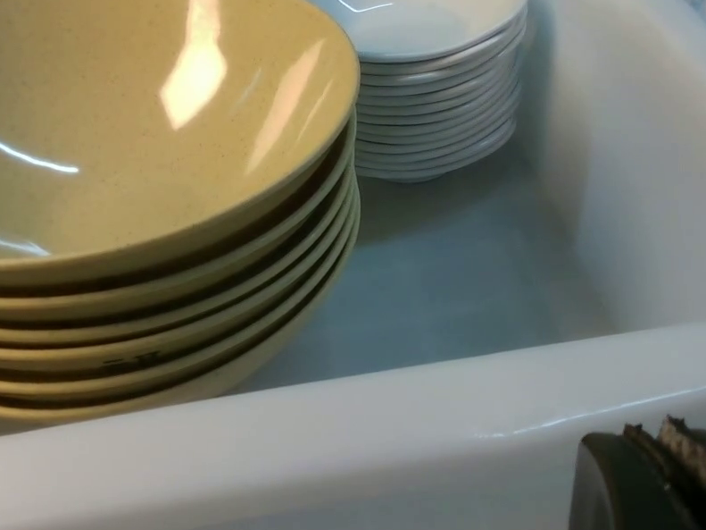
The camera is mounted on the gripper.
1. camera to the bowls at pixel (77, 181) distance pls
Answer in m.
0.398 m
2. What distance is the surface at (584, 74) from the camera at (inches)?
16.4 in
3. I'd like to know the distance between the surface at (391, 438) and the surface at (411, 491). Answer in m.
0.017 m
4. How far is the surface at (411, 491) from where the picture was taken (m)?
0.213 m
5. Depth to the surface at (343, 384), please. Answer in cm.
22.1 cm
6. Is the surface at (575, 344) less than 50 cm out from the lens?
yes
